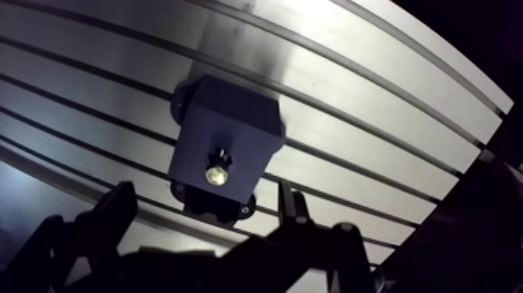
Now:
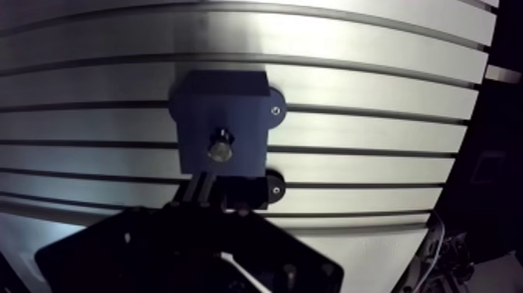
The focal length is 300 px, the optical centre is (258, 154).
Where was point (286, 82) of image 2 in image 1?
[292, 117]
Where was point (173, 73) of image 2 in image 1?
[187, 70]
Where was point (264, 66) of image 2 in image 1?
[278, 96]
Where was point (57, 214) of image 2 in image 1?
[21, 161]
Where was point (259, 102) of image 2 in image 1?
[269, 139]
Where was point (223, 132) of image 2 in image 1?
[223, 153]
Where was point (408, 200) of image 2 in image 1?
hidden
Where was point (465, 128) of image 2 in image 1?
[434, 206]
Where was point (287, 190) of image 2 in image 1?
[255, 212]
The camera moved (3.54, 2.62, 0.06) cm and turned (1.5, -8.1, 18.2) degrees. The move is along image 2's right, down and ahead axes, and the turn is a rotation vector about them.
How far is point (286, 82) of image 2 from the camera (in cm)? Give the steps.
Match in image 1: (292, 117)
Lens distortion: small
Without the rotation = (292, 117) rotated by (-1.5, 8.1, -18.2) degrees = (323, 108)
Disparity in x = 323 − 286 = 37 px
Pixels from centre = 323 − 258 = 65 px
Depth = (focal length × move right − pixels from centre × move ahead) / disparity = (300 × 3.54 − 65 × 0.06) / 37 = (1062 − 3.9) / 37 = 1058.1 / 37 = 28.6 cm
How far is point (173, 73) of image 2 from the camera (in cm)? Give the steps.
Match in image 1: (187, 70)
Lens distortion: too large to triangulate
Depth ≈ 27.9 cm
